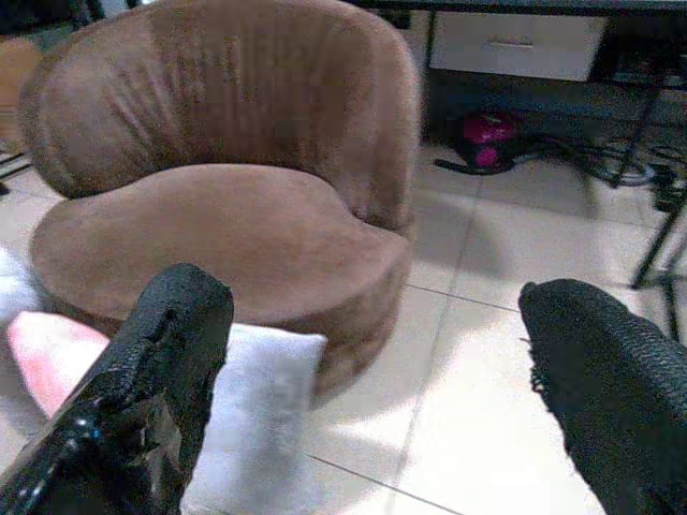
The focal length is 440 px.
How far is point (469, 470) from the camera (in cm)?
80.7
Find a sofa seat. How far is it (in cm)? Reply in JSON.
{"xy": [216, 235], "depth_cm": 76.8}
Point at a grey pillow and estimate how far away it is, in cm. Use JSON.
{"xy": [258, 397], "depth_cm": 60.1}
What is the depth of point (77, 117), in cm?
89.8
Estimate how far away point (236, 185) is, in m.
0.92
